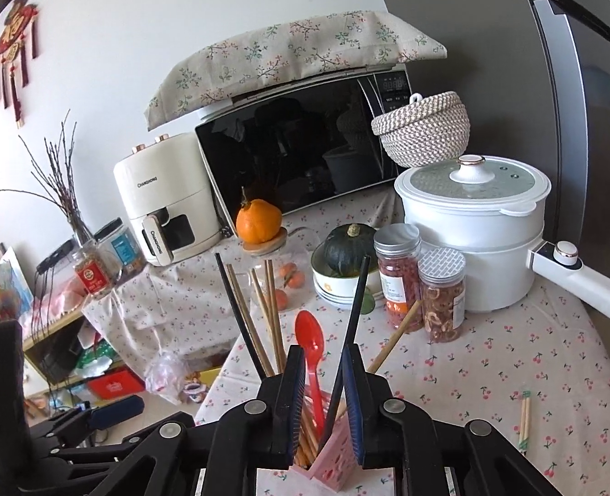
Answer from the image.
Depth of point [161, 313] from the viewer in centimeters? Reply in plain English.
Relative to the camera, point [161, 313] sits at a depth of 63.4 cm.
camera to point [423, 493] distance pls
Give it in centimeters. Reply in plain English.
Point [423, 493] sits 3.8 cm from the camera.
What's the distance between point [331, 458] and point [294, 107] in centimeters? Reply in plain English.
A straight line from point [331, 458] to point [294, 107] would be 54.5 cm long.
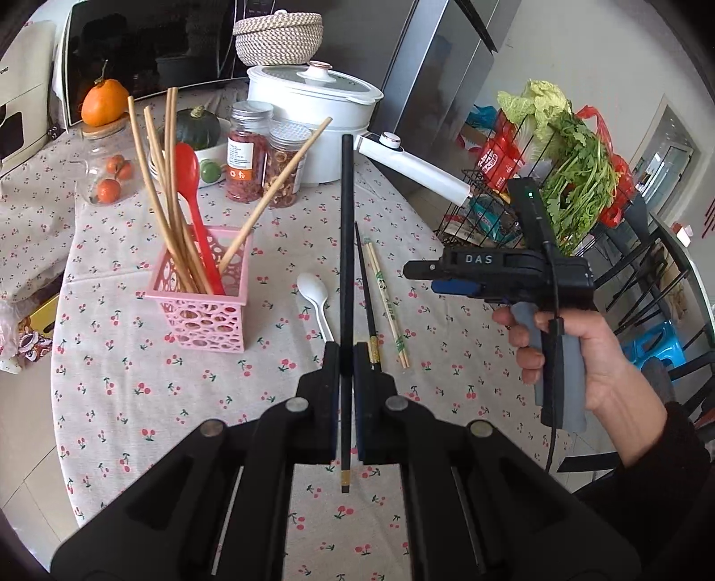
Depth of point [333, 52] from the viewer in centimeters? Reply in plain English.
Relative to the camera, point [333, 52] sits at a depth of 53.1 cm.
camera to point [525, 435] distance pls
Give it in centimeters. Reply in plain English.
Point [525, 435] sits 25.5 cm from the camera.
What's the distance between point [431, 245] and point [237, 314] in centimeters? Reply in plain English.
A straight line from point [431, 245] to point [237, 314] would be 34.5 cm long.
